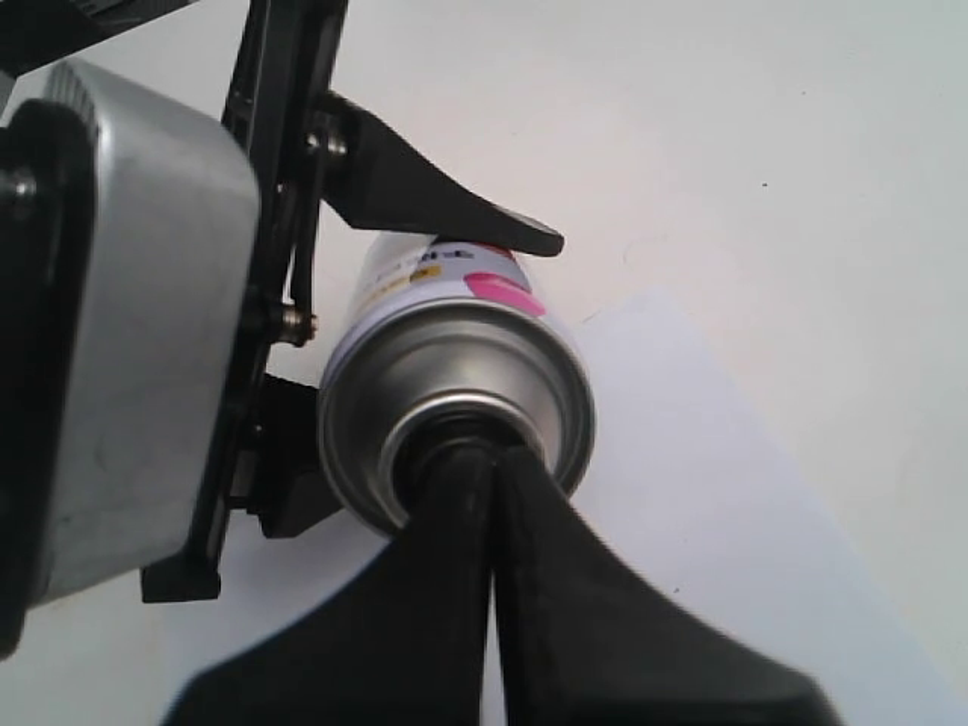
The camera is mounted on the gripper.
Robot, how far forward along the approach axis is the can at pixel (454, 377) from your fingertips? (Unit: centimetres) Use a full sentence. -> The along-axis distance from the fingertips to the can at pixel (454, 377) works out to 3.0 cm.
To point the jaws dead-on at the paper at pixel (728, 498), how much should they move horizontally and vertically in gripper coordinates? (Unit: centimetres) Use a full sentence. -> The sideways and vertical offset from the gripper's axis to the paper at pixel (728, 498) is 8.1 cm right and 6.5 cm down.
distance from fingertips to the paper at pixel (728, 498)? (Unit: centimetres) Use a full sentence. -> The straight-line distance between the gripper tips and the paper at pixel (728, 498) is 15.3 cm.
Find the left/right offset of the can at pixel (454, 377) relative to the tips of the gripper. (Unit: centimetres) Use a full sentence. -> Relative to the jaws, the side-to-side position of the can at pixel (454, 377) is 0.7 cm left.
